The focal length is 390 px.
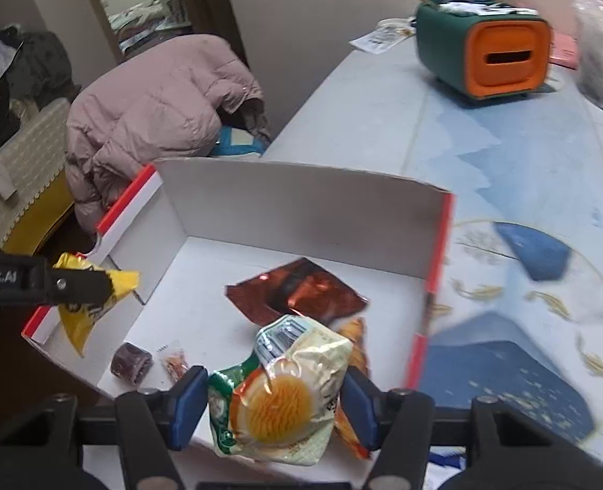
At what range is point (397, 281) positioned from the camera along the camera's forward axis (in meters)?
0.348

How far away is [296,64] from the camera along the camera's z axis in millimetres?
1162

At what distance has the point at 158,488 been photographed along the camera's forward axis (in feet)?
0.168

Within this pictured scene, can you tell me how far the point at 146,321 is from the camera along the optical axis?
0.364 meters

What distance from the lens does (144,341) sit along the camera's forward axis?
13.69 inches

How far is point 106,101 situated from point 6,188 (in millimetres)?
768

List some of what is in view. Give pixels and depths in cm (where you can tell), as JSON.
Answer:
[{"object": "orange disc", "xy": [278, 398], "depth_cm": 11.8}, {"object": "orange-red packet", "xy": [355, 345]}, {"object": "shiny brown-red packet", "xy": [299, 292], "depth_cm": 28.5}]

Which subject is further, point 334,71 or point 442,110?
point 334,71

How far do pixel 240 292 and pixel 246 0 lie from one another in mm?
1089

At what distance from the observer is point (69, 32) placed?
4.749 feet

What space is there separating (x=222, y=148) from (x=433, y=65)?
0.626m

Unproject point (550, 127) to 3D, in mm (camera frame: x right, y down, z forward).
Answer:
(369, -180, 481)

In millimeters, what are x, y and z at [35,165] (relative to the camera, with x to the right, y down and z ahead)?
(-1113, -368, 1373)

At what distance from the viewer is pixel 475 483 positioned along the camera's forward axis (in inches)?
2.04

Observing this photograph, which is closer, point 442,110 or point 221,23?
point 442,110

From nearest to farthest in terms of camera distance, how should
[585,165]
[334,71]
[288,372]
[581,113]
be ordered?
1. [288,372]
2. [585,165]
3. [581,113]
4. [334,71]

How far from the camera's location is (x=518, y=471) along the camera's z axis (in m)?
0.053

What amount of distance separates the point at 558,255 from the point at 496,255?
7.1cm
